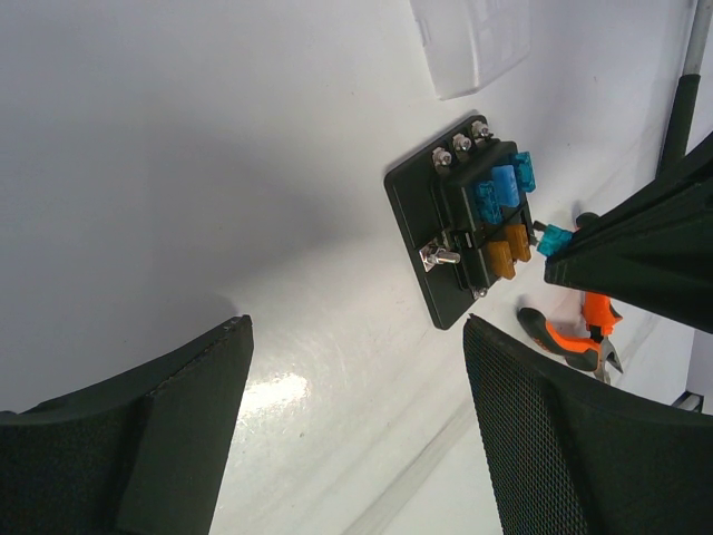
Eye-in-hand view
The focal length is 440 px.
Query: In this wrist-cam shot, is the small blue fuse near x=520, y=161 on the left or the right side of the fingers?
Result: Right.
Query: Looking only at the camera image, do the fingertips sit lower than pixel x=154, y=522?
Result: No.
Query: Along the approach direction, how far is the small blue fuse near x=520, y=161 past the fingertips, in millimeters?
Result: 84 millimetres.
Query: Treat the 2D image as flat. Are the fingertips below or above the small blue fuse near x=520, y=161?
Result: Below.
